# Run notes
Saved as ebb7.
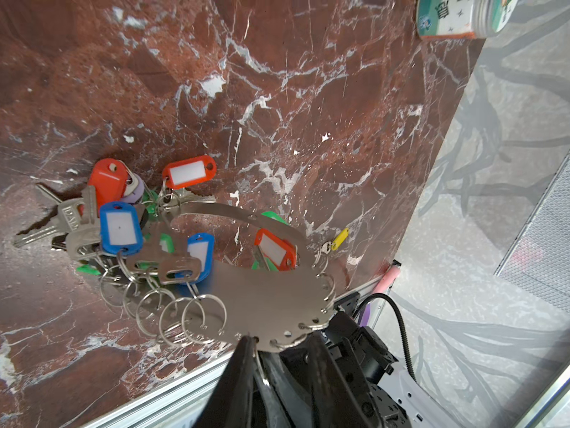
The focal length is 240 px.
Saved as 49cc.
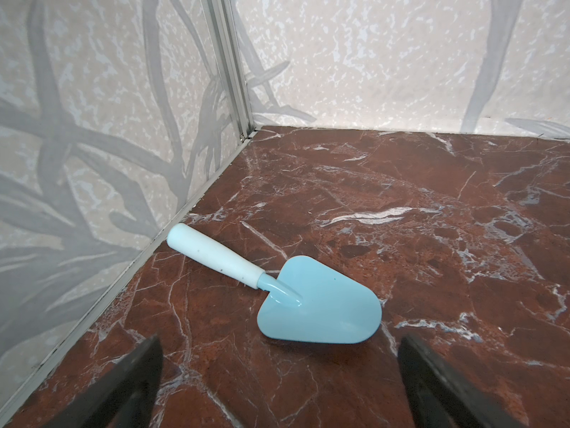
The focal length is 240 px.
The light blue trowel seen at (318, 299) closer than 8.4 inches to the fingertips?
Yes
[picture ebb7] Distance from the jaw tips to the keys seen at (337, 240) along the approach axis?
Roughly 11.9 inches
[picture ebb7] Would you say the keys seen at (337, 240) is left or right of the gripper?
Right
